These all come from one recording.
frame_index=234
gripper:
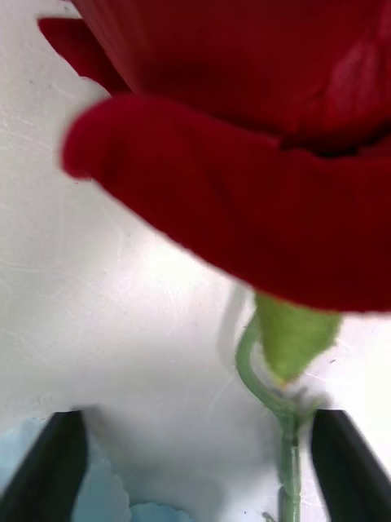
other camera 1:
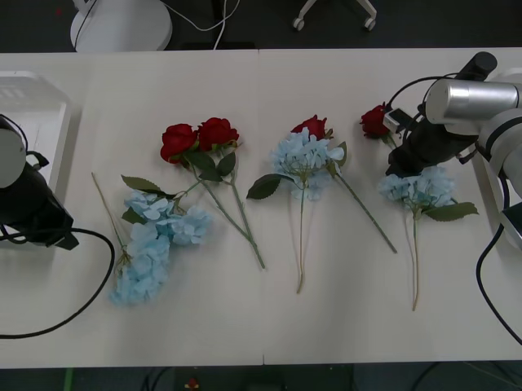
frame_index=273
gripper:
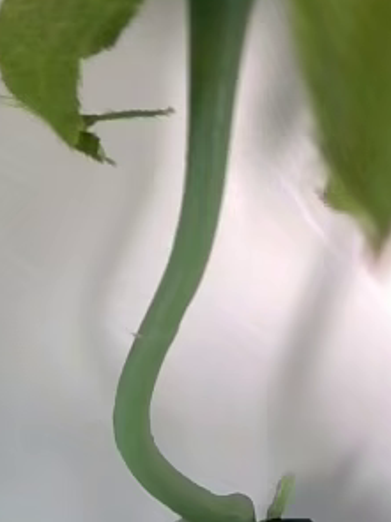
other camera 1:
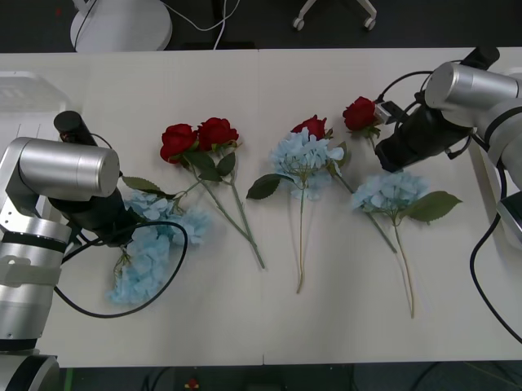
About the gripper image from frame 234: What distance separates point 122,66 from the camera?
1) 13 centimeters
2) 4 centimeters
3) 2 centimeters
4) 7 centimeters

4)

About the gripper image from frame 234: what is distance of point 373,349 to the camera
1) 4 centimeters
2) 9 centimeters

2)

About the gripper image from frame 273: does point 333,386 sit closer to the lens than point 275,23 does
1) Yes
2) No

2)

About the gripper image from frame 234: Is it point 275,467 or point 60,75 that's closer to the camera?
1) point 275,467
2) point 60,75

2)

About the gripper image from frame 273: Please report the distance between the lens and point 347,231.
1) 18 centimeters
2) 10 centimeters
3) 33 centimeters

2)

